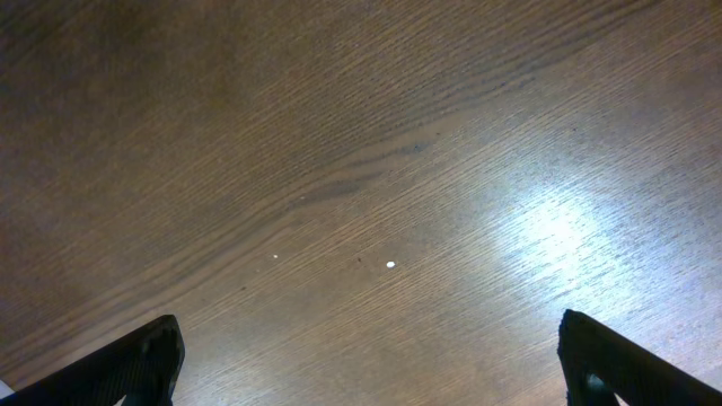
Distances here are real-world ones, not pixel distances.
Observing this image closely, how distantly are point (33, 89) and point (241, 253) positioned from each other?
0.156 m

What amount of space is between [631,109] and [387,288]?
19.7 centimetres

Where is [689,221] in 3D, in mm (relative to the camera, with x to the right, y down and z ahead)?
(234, 14, 255)

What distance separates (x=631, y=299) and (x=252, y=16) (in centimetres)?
32.7

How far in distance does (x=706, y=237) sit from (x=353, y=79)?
0.273m

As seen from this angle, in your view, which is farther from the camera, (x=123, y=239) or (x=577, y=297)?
(x=577, y=297)

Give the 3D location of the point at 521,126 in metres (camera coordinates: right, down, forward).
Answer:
(0.104, -0.048, 0.232)

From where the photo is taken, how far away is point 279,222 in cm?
24.5

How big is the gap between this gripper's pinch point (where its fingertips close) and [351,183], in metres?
0.151

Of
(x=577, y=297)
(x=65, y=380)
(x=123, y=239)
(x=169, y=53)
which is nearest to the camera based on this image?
(x=65, y=380)

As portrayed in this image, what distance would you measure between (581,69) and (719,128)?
0.104 metres

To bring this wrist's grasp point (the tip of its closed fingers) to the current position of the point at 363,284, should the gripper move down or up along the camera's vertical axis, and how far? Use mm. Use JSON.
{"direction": "down", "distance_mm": 24}

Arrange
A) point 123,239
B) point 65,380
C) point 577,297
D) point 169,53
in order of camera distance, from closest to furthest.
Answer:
1. point 65,380
2. point 169,53
3. point 123,239
4. point 577,297

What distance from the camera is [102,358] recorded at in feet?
0.232

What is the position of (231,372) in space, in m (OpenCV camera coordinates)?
(-0.096, 0.131, 0.279)

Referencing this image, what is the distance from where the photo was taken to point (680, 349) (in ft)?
0.941

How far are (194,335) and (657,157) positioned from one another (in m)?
0.345

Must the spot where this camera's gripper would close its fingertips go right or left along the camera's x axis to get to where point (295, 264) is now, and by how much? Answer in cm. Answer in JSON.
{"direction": "left", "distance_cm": 4.3}

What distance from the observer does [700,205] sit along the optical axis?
0.252 m

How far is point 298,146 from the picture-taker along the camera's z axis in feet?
0.757

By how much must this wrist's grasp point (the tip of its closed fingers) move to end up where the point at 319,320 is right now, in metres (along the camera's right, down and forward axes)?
(-0.028, 0.052, 0.173)

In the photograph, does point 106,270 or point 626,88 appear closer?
point 626,88

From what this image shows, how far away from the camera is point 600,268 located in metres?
0.263

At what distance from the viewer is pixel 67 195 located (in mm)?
234

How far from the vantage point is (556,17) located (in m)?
0.214

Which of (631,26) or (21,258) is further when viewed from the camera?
(21,258)

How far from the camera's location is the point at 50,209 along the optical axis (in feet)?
0.776
